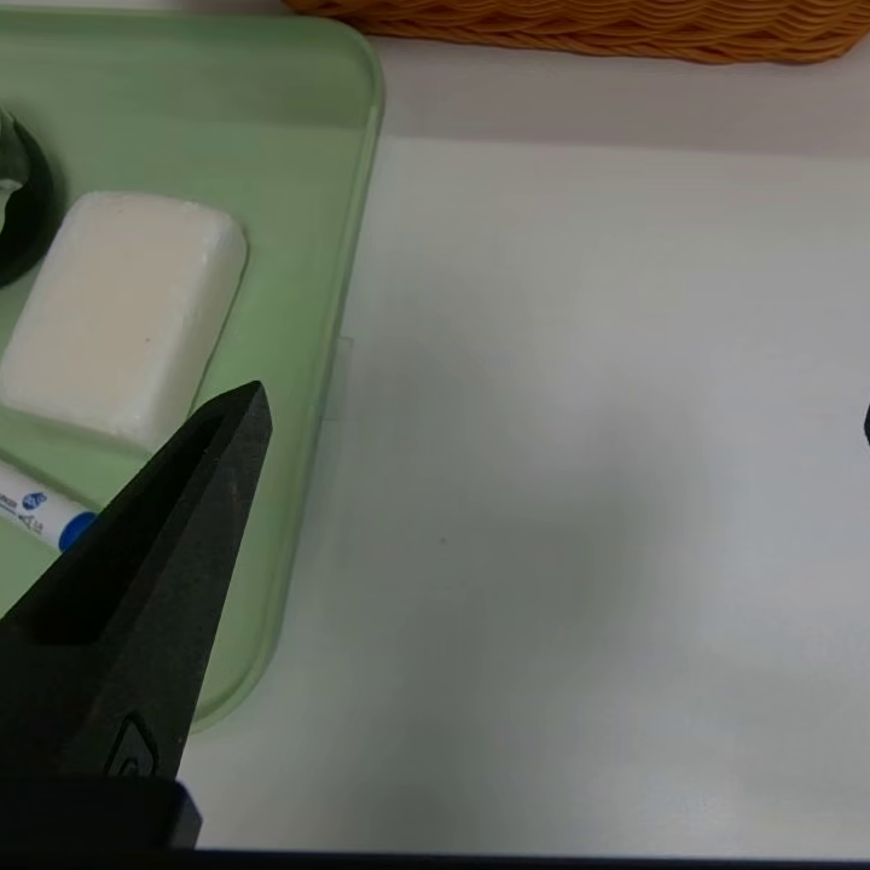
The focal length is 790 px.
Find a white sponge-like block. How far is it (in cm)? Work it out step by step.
Pixel: (119, 328)
Opposite edges: (80, 426), (166, 198)
Size in pixels = √((166 - 80)² + (426 - 198)²) = 244 px
Physical size ≈ 8.3 cm
Depth = focal length × physical size / size in pixels = 790 × 8.3 / 244 = 26.9 cm
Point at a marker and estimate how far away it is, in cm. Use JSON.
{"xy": [33, 505], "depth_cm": 25.4}
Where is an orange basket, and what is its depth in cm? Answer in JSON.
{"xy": [741, 40], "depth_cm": 28.3}
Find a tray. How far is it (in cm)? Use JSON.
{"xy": [209, 110], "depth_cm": 31.2}
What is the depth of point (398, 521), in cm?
26.0
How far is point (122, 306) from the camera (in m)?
0.259
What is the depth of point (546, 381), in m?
0.269
